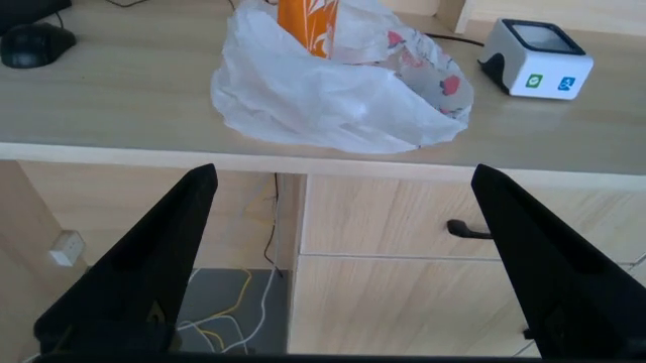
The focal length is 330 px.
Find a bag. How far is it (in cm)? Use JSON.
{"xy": [378, 100], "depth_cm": 23.7}
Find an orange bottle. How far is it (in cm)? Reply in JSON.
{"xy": [306, 15], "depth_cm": 31.6}
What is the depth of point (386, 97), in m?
0.24
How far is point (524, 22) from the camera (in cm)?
47.6
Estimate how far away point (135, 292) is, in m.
0.07
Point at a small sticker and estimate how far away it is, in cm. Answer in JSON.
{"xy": [535, 80], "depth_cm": 42.8}
